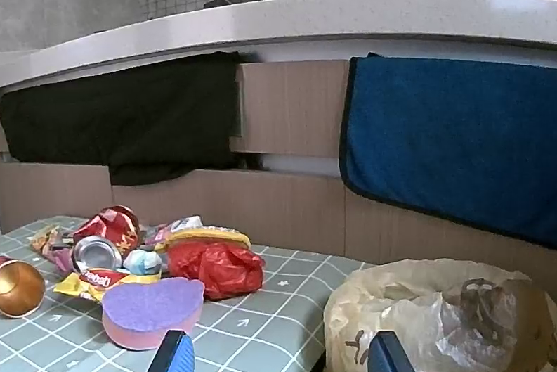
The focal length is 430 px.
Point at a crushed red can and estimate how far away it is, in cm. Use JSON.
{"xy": [115, 222], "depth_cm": 56.3}
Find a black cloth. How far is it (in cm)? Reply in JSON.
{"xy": [162, 120], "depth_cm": 64.1}
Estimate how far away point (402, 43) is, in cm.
49.7
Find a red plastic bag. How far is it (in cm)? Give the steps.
Location: (229, 270)
Edge pixels: (169, 268), (262, 272)
Apparent size = √((262 - 169)² + (272 - 268)²) = 93 px
True size ≈ 10.4 cm
Depth = focal length × true size / apparent size = 430 × 10.4 / 93 = 48.1 cm
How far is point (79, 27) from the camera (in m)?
1.130
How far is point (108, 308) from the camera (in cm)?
38.0
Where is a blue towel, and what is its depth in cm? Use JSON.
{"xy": [525, 152], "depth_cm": 44.6}
